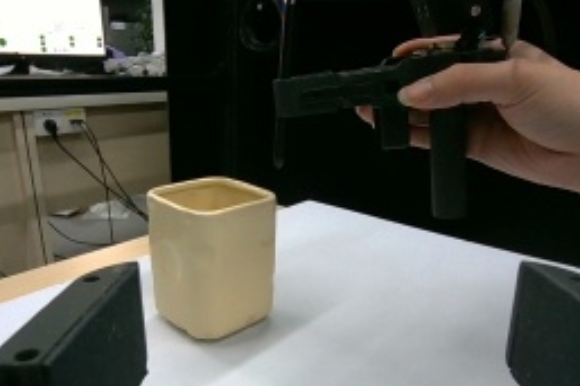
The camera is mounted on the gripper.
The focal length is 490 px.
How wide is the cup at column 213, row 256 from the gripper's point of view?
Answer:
9.5 cm
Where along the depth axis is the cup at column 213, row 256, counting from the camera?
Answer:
35.0 cm
